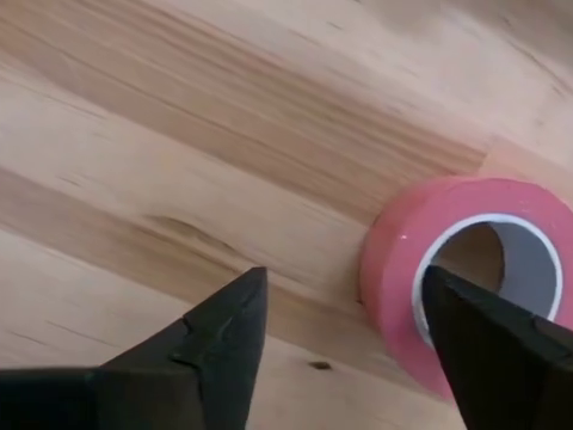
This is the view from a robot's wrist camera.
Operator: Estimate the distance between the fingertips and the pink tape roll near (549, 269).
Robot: 54 mm from the fingertips.
